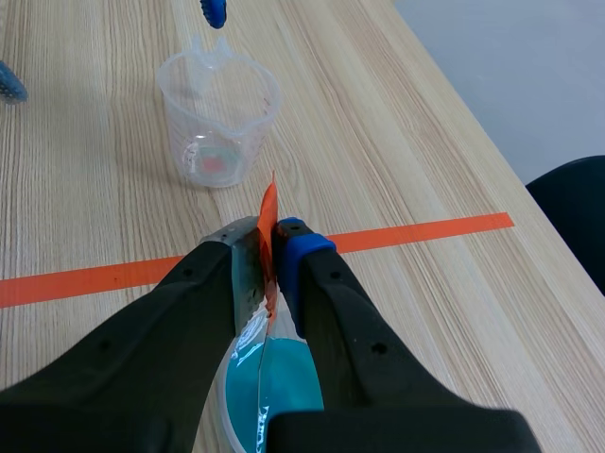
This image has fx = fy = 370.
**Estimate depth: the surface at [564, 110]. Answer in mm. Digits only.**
847

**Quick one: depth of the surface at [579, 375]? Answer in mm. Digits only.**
347

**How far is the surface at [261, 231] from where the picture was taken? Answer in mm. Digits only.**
117

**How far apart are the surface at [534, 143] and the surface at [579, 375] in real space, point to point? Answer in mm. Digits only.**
750

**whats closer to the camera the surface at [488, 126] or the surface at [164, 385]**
surface at [164, 385]

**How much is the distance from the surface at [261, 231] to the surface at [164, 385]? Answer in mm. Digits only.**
56

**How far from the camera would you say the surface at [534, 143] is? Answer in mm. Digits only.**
930

